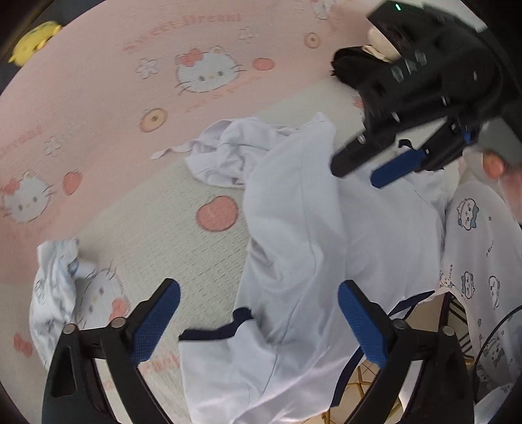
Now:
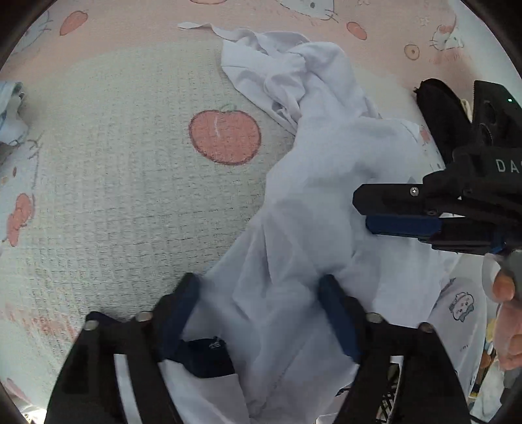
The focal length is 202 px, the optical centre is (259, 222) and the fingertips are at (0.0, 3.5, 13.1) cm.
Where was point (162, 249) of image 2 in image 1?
[213, 287]
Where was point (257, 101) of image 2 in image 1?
[223, 184]
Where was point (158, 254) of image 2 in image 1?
[212, 290]
